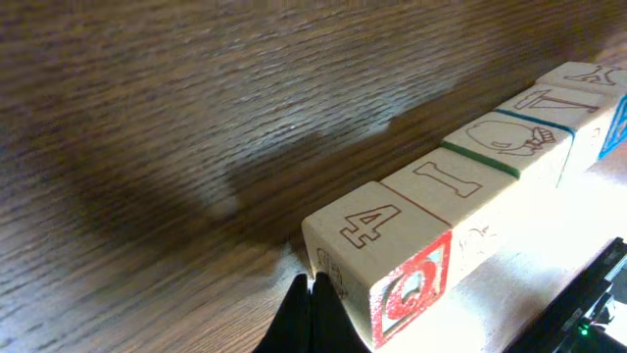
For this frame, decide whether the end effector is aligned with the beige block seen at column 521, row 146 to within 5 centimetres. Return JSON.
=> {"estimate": false}
